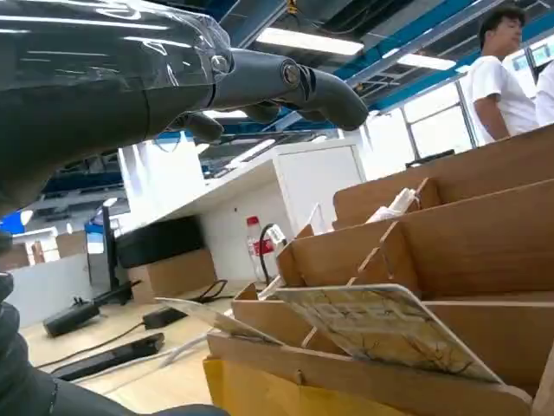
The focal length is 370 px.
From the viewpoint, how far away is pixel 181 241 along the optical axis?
3.739ft

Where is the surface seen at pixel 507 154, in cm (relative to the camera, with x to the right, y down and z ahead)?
(13.3, -3.1, 21.6)

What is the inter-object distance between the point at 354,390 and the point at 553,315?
0.071 m

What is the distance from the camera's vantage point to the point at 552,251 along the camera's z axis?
172 mm

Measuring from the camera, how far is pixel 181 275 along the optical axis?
109.1 centimetres

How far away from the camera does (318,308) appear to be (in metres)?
0.119

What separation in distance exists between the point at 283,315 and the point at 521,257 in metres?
0.124

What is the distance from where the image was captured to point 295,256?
30.5 centimetres

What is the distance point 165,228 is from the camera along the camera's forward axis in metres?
1.121

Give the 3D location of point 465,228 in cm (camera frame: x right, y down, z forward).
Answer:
(9.9, 1.1, 19.8)

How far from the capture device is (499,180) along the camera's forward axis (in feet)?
0.727

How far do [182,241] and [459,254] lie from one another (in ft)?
3.350

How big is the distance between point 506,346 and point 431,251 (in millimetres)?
98

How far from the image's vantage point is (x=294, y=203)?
0.600 metres

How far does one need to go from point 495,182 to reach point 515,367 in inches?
5.41

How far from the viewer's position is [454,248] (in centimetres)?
20.3

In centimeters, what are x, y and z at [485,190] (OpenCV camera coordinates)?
(12.7, -1.1, 22.9)

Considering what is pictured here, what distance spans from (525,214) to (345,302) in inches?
4.86
